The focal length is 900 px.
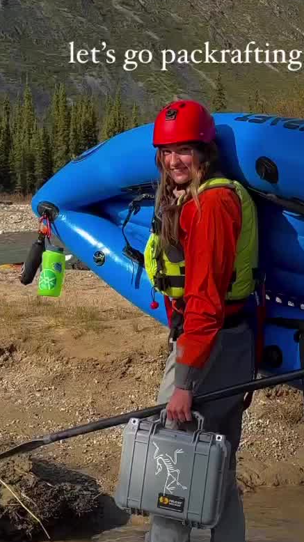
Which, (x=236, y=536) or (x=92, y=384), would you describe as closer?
(x=236, y=536)

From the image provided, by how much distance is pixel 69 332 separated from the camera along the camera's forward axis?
8168mm

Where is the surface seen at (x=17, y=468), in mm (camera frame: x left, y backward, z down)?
(770, -5284, 1136)

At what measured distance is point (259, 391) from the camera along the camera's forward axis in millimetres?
7540

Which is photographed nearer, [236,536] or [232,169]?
[236,536]

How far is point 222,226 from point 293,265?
6.76ft

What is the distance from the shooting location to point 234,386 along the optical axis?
389cm

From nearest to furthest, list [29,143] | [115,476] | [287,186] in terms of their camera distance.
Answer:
[287,186], [115,476], [29,143]

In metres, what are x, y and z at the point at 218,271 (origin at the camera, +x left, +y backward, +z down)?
(-0.27, -3.64, 0.00)

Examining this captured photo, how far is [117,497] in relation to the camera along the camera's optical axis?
3754 millimetres

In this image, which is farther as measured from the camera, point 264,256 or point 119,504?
point 264,256

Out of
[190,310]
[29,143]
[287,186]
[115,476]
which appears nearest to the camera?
[190,310]

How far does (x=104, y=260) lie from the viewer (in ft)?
24.0

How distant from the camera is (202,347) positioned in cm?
364

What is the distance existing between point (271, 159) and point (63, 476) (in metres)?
2.28

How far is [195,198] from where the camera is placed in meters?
3.74

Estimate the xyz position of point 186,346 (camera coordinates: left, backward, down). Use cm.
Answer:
(-14, -365, 30)

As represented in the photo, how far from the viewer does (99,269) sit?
736 cm

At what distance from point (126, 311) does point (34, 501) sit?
412 cm

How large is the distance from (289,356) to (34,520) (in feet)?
5.97

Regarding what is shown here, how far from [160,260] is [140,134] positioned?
105 inches

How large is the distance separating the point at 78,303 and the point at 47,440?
17.9 feet

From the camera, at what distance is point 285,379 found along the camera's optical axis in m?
4.24
